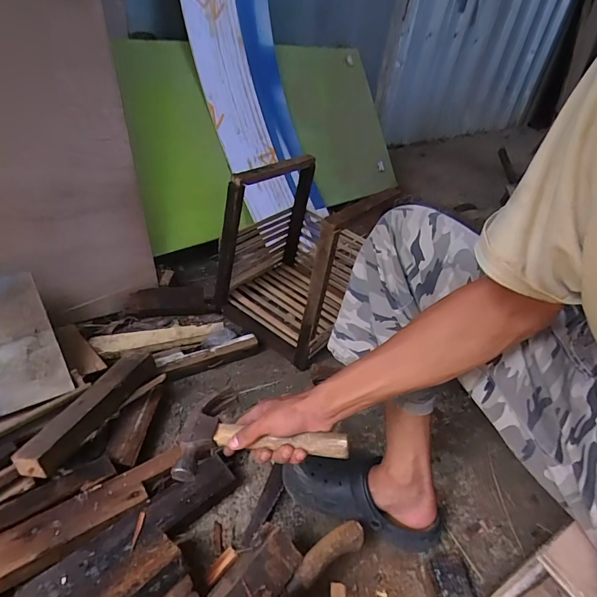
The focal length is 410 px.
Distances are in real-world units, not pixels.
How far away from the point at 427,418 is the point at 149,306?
0.686m

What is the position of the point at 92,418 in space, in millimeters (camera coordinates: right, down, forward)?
(-343, 200, 686)

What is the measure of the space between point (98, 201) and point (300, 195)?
50.8 cm

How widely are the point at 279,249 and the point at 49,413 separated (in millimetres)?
703

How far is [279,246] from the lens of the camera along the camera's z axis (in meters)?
1.191

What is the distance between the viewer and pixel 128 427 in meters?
0.746

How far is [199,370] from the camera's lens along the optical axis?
905 mm

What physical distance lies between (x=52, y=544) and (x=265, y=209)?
0.991m

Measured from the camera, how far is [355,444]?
84.6 centimetres

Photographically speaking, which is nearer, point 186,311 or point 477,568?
point 477,568

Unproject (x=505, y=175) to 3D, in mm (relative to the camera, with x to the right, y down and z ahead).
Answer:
(1079, -641, 2146)

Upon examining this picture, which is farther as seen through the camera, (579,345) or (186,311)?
(186,311)

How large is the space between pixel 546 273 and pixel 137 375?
0.692 m

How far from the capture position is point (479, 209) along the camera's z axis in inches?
79.65

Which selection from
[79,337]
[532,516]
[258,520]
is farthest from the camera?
[79,337]

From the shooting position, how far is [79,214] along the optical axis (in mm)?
937

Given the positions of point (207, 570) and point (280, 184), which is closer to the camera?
point (207, 570)

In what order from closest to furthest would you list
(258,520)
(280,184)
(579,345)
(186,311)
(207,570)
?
1. (579,345)
2. (207,570)
3. (258,520)
4. (186,311)
5. (280,184)

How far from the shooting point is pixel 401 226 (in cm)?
54.9

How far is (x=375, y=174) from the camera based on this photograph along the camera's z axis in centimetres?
175.7

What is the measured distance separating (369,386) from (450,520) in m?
0.419

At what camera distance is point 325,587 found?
639 millimetres

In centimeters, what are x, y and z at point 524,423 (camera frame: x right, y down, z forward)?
(26.5, 14.7, 48.4)
